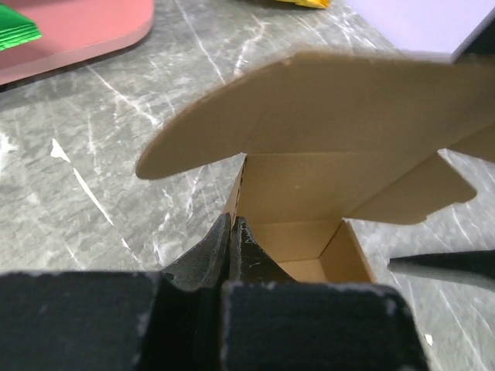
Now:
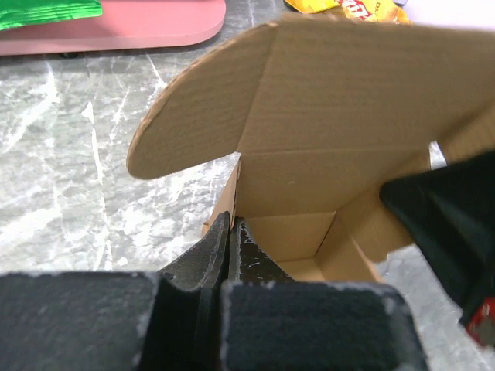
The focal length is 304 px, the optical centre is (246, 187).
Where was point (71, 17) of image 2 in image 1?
[3, 47]
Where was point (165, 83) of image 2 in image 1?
[125, 96]
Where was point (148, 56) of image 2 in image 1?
[89, 68]
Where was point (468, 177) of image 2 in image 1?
moved
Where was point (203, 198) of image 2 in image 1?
[215, 204]
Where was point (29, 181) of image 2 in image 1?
[35, 249]
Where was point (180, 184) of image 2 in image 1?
[189, 198]
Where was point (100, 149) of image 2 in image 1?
[92, 189]
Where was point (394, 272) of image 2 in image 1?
hidden
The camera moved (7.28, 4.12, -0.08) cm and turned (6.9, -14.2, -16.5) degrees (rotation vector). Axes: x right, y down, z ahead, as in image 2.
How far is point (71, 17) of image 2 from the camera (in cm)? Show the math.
Same point in image 1: (3, 47)
Lens distortion: small
With the camera's turn undone = (3, 47) rotated by (-6.9, 14.2, 16.5) degrees = (150, 61)
Parallax in x = 150 - 71 = 79 px
Pixels from centre = 150 - 246 = -96 px
Depth = (focal length × move right - pixels from centre × move ahead) / parallax = (304 × 7.28 - (-96) × (-0.08)) / 79 = (2213.12 - 7.68) / 79 = 2205.44 / 79 = 27.9 cm
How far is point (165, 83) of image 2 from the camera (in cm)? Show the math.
Same point in image 1: (125, 96)
Lens distortion: small
With the camera's turn undone = (125, 96) rotated by (-6.9, 14.2, 16.5) degrees = (230, 121)
Parallax in x = 230 - 165 = 65 px
Pixels from centre = 230 - 246 = -16 px
Depth = (focal length × move right - pixels from centre × move ahead) / parallax = (304 × 7.28 - (-16) × (-0.08)) / 65 = (2213.12 - 1.28) / 65 = 2211.84 / 65 = 34.0 cm
